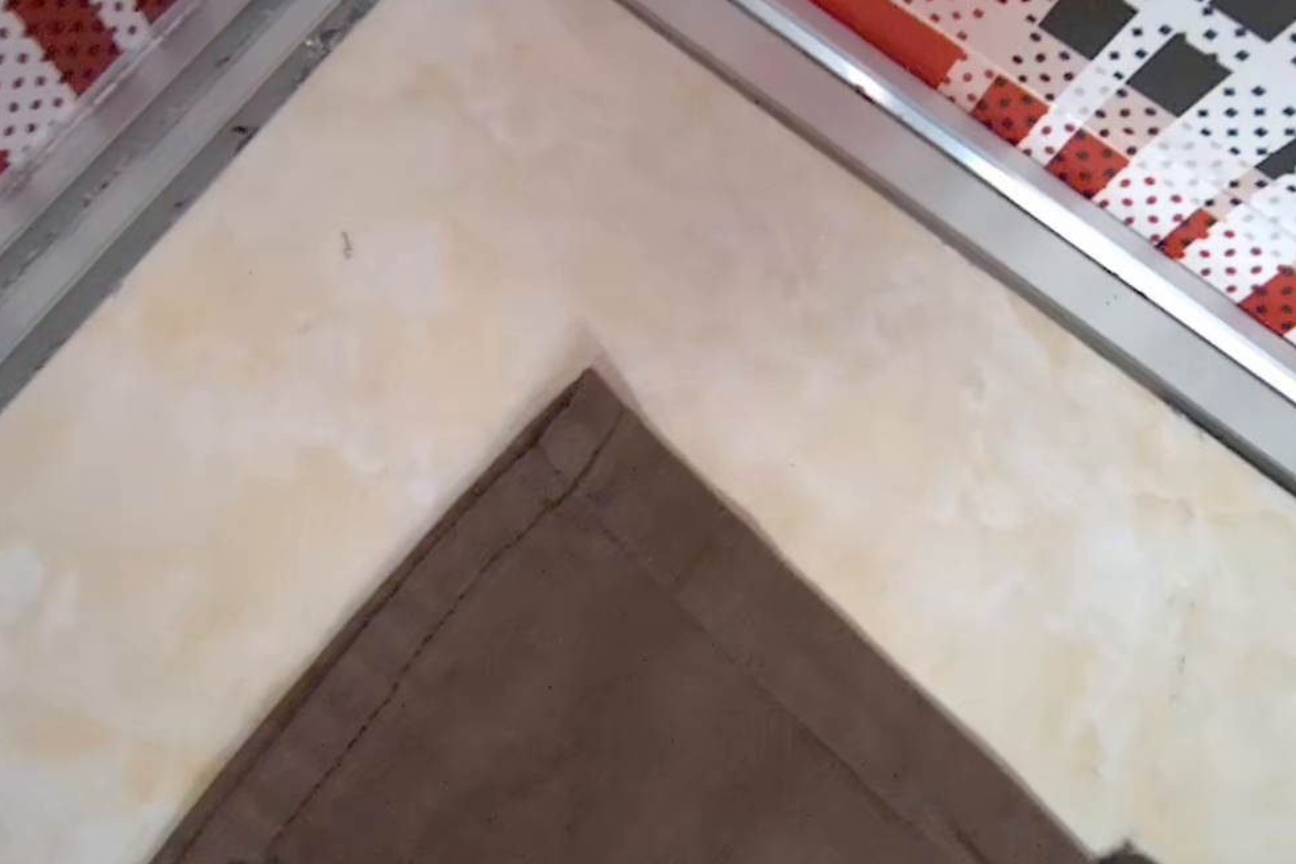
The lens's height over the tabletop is 222 mm.
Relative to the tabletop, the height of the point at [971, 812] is 0 mm.
